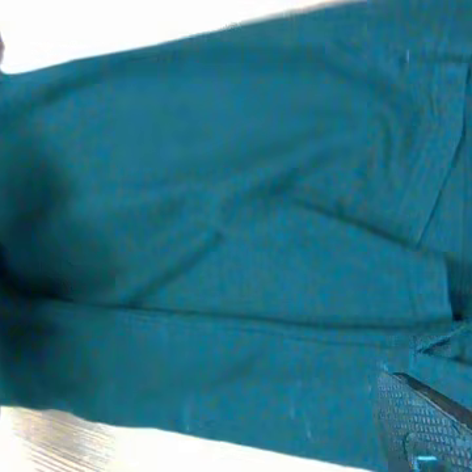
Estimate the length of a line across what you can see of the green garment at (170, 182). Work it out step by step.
Physical size ~ 30.0 cm
Edges: (170, 42), (170, 429)
Size in pixels = 429 - 42 = 387 px
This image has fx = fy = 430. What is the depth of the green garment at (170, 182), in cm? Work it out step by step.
Depth = focal length * physical size / size in pixels = 430 * 30.0 / 387 = 33.3 cm
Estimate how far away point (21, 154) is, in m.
0.384
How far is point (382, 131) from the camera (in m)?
0.272
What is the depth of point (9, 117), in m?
0.388
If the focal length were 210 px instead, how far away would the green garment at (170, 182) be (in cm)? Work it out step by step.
Depth = focal length * physical size / size in pixels = 210 * 30.0 / 387 = 16.3 cm
